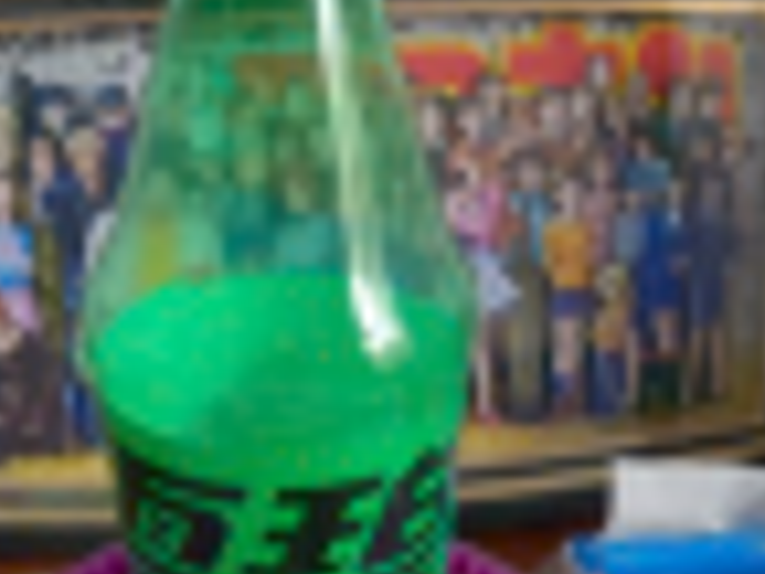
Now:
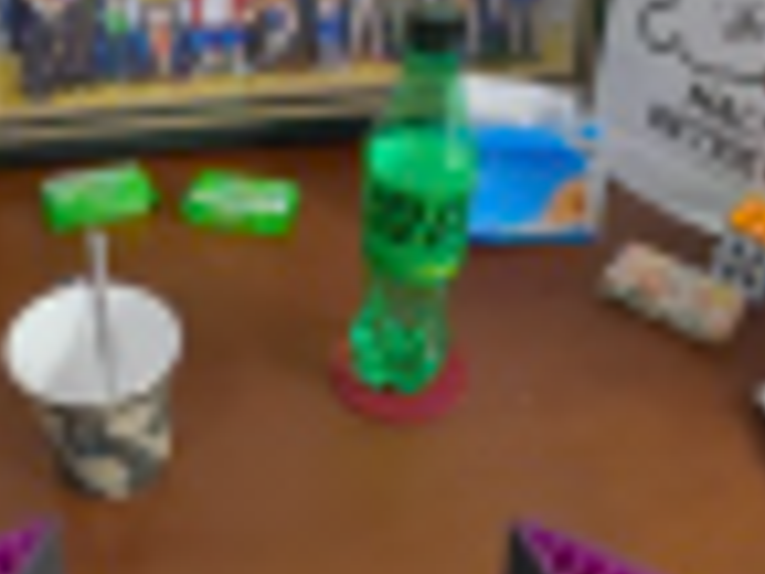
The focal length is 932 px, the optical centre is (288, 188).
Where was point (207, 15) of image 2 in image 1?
hidden
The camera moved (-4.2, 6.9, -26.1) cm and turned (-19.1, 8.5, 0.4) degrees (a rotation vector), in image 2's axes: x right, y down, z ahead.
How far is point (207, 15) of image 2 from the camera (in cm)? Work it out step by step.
Same point in image 1: hidden, so can't triangulate
Depth by eye ≈ 76.8 cm
